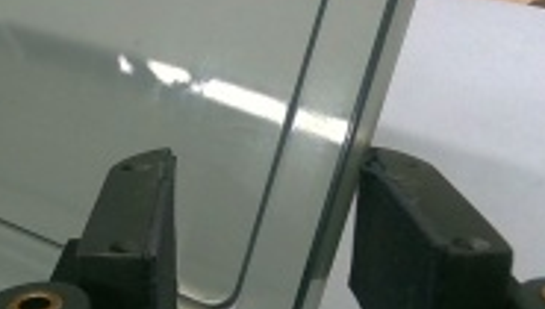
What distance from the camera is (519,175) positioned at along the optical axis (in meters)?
0.16

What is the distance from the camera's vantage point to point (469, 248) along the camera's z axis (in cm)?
7.6

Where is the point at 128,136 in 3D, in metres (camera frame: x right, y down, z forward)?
(-0.040, -0.005, 0.175)

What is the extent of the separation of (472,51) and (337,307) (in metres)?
0.09

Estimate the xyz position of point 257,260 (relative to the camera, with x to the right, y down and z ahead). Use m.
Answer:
(-0.003, 0.024, 0.141)

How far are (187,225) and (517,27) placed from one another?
0.374 feet

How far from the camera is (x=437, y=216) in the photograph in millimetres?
82

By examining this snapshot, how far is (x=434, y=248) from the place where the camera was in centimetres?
7.6

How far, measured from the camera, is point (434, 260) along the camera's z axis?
0.248 ft

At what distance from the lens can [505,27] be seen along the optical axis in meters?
0.20

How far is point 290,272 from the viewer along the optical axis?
13.7 cm

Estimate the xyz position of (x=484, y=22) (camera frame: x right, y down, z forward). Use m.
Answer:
(0.062, -0.039, 0.199)

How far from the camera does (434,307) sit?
0.251ft

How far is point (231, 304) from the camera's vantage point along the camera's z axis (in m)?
0.14
